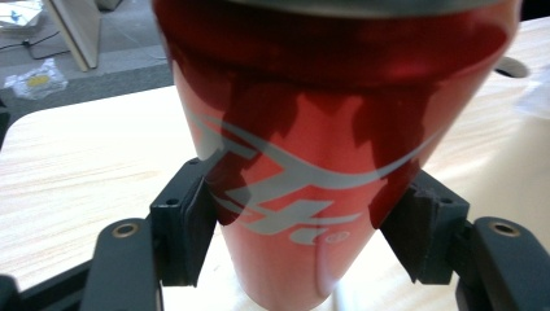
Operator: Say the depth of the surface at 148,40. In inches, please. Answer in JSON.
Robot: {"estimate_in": 58.9}
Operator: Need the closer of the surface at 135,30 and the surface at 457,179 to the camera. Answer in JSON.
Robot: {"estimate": "surface at 457,179"}
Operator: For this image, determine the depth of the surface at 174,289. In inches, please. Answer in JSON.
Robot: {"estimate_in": 7.0}
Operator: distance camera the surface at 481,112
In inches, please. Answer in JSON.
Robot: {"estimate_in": 11.7}
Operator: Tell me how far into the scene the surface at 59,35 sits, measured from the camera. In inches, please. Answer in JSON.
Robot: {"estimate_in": 58.8}
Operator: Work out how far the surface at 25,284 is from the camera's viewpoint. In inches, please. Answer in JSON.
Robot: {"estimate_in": 6.9}
